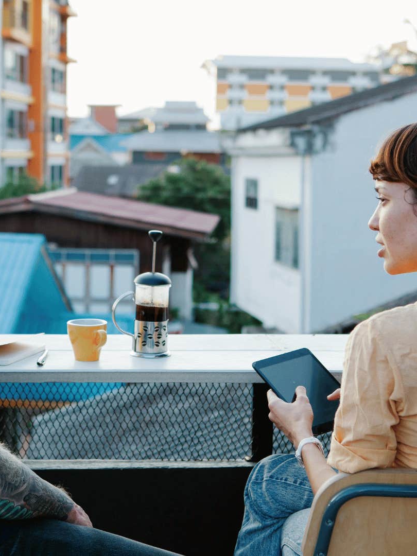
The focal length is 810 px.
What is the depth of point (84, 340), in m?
2.012
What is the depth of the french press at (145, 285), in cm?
209.0
